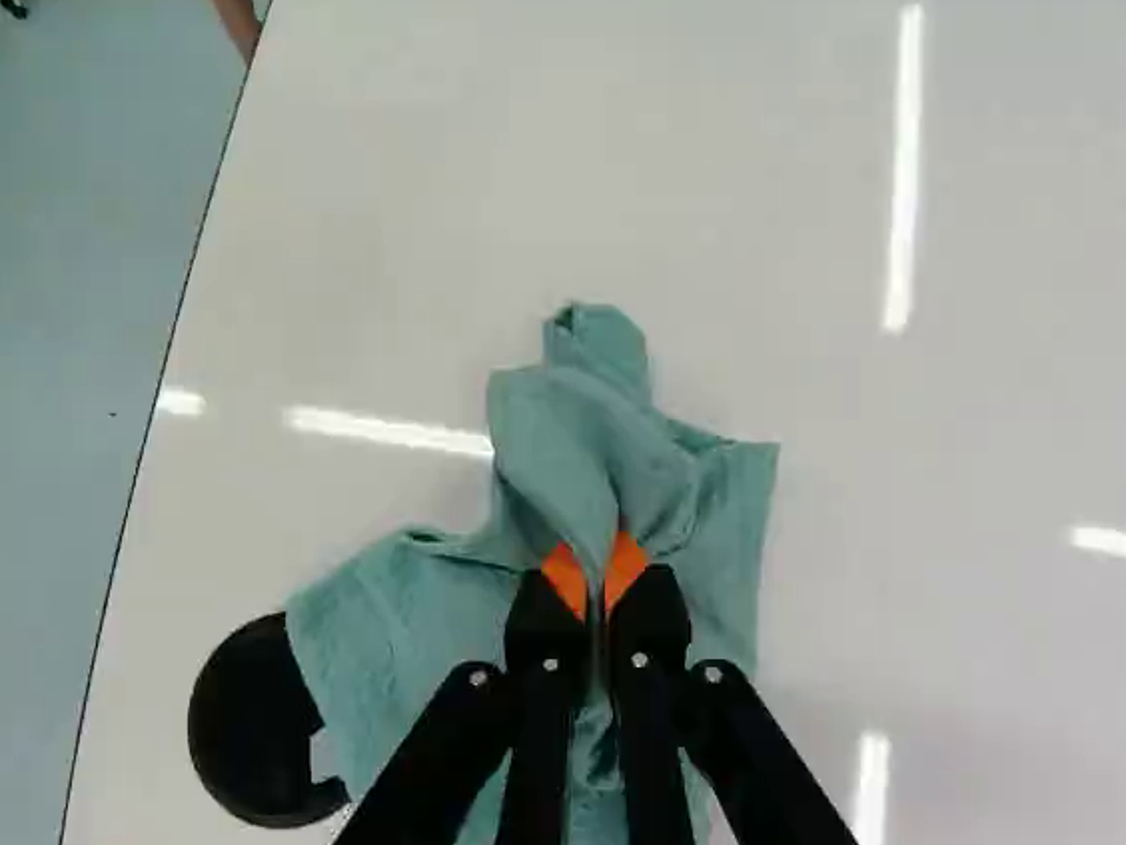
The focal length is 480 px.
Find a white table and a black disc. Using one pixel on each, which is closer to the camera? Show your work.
White table: at (733, 154), depth ~ 24.6 cm
Black disc: at (246, 720), depth ~ 19.9 cm
Comparison: 19.9 < 24.6
Answer: black disc
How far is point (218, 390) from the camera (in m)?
0.226
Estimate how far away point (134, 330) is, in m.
1.013
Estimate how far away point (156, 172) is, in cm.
106.3
